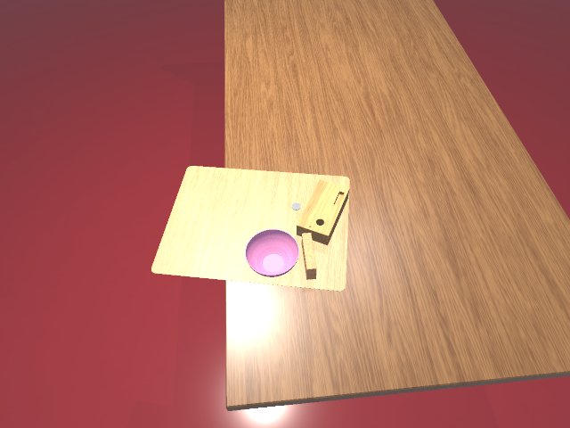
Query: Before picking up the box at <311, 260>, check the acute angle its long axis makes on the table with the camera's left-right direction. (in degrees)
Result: around 85°
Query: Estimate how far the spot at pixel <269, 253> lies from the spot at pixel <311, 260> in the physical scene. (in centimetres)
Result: around 10 cm
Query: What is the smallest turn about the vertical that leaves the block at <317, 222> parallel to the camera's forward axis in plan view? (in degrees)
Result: around 26°
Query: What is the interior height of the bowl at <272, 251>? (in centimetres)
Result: around 4 cm
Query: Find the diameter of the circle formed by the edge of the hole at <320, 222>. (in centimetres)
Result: around 2 cm
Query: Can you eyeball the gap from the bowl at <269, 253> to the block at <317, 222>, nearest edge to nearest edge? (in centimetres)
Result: around 3 cm
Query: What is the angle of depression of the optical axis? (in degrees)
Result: around 53°
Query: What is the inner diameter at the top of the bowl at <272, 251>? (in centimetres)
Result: around 10 cm
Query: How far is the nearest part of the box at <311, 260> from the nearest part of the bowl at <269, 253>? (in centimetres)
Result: around 1 cm
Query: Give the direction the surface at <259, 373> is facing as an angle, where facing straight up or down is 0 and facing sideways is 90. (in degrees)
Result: around 0°
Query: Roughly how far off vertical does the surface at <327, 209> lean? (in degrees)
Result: around 90°
